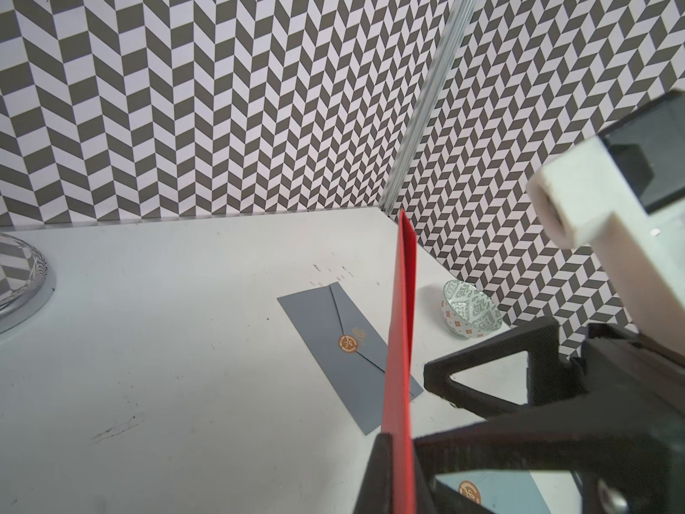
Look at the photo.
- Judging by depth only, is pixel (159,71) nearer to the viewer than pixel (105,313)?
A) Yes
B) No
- B
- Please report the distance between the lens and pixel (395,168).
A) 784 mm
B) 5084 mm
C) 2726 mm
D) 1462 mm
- A
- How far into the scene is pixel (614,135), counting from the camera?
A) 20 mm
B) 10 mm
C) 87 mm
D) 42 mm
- C
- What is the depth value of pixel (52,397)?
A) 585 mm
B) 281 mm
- B
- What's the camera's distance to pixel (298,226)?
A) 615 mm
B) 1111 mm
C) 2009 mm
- A
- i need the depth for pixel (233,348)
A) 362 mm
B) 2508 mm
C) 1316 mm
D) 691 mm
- A
